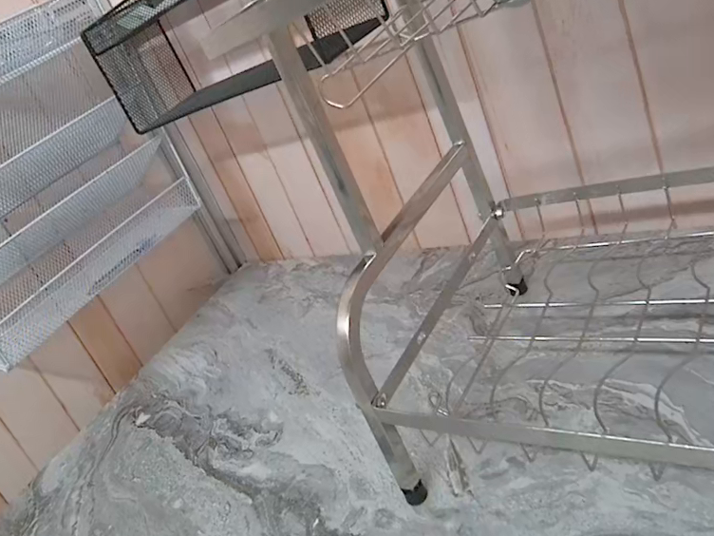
[request] Give the depth of point (46,233) relative to the camera. Use centimeters. Return JSON.
[reply] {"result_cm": 73.8}
[request] Say how far point (294,500) is from point (24,306). Use centimeters. Return JSON.
[reply] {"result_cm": 39.5}
[request] Can you estimate how far point (46,233) is from point (309,104)? Use centimeters. Return JSON.
[reply] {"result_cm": 48.4}
[request] Say the depth of point (140,331). Use centimeters. Return JSON.
[reply] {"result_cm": 94.2}
